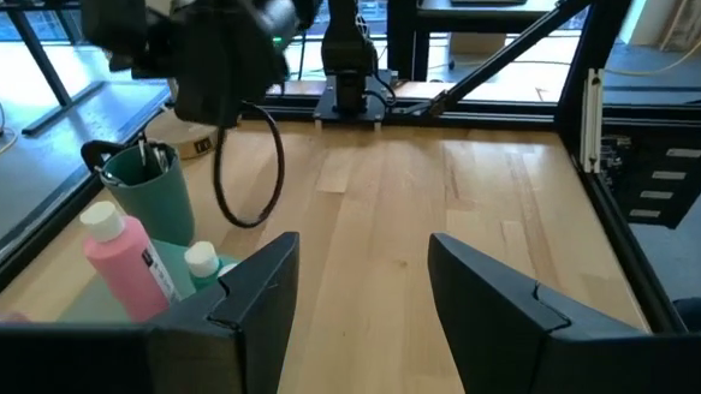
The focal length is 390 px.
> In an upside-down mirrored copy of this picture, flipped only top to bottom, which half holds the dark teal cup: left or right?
Left.
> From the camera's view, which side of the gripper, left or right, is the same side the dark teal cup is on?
Left.
